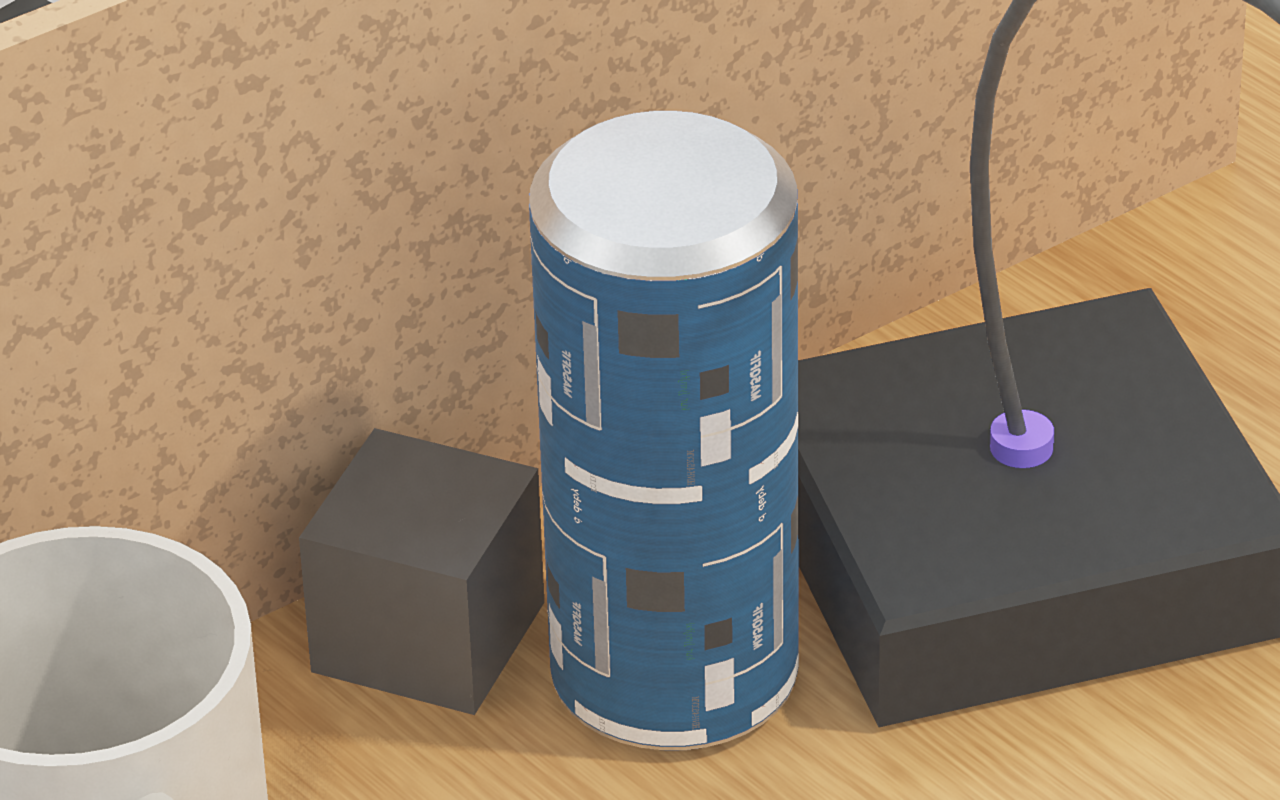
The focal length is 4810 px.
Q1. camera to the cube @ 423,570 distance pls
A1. 1.003 metres

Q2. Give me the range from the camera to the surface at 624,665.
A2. 0.996 metres

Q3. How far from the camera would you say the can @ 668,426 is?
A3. 0.953 metres

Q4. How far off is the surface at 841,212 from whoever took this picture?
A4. 1.094 metres

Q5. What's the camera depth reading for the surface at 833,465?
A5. 1.039 metres

